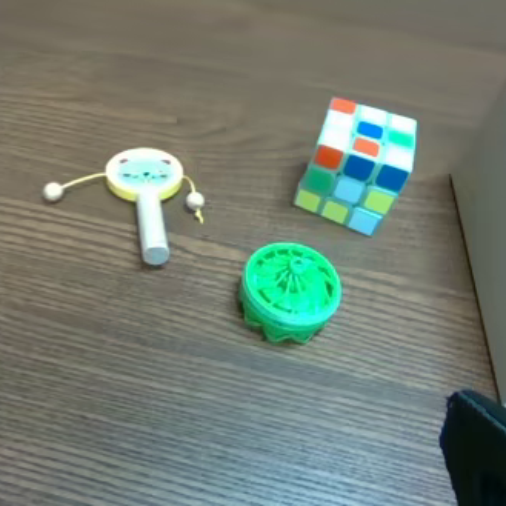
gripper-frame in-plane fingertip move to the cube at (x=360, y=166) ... Right: 9cm and down: 2cm.
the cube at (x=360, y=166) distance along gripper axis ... 21cm.
